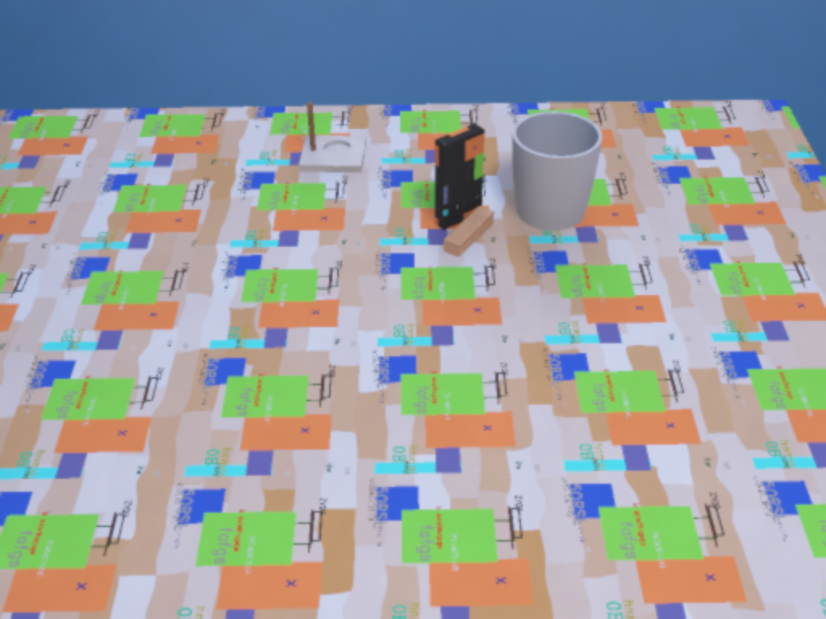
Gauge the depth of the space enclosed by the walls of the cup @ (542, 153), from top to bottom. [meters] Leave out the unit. 0.091
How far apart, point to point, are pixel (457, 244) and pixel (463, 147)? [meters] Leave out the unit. 0.096
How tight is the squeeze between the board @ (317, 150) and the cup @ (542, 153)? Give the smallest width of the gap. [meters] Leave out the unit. 0.177
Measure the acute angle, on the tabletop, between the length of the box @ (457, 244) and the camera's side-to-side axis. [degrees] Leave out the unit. 57
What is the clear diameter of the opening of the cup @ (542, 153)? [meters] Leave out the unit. 0.082
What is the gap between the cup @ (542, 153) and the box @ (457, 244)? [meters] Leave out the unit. 0.027
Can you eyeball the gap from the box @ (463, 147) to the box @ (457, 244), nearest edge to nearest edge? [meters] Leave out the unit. 0.006
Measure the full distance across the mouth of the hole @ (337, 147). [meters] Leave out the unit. 0.031
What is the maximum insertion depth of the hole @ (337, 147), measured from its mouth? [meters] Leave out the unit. 0.005
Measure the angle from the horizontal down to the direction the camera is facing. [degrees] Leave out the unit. 40
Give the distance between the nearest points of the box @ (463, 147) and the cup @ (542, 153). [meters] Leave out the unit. 0.028
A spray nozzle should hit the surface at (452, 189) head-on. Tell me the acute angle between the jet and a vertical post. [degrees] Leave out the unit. 90
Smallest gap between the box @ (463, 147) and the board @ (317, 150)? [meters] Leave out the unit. 0.126
